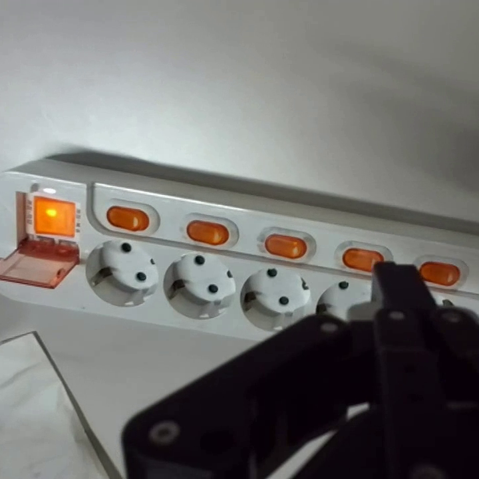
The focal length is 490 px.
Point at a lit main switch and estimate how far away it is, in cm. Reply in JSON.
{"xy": [54, 217], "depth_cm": 25.9}
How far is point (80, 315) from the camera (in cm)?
31.8
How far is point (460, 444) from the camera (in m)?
0.077
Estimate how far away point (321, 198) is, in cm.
29.0
